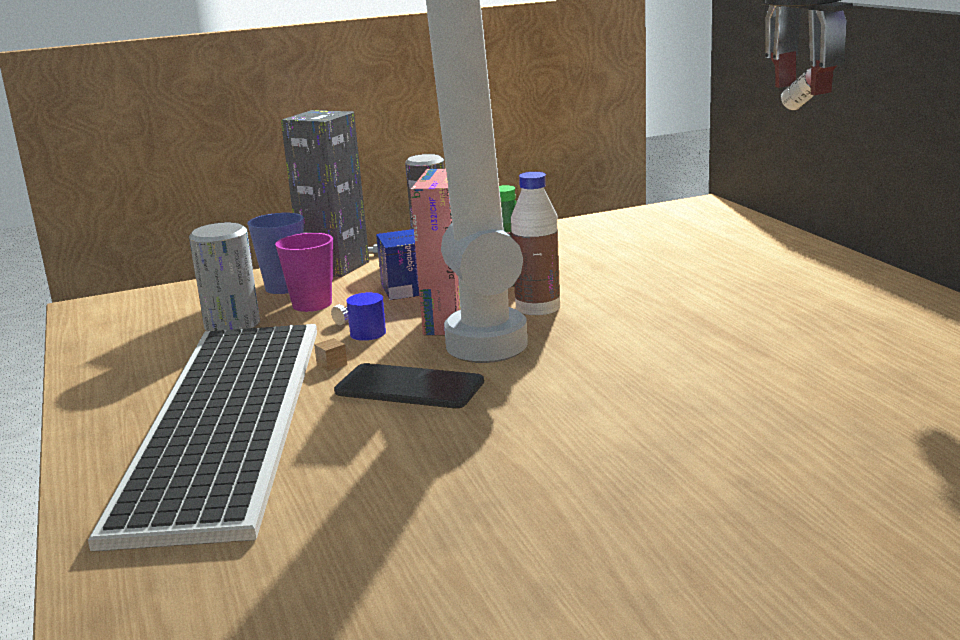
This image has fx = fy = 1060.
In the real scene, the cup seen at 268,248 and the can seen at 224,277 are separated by 0.14 m, point to point.
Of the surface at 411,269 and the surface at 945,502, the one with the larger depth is the surface at 411,269.
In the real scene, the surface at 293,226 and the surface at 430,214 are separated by 0.26 m, point to point.
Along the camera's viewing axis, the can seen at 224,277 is 1.22 m out.
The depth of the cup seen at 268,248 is 1.34 m.
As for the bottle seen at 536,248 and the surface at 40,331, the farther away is the surface at 40,331.
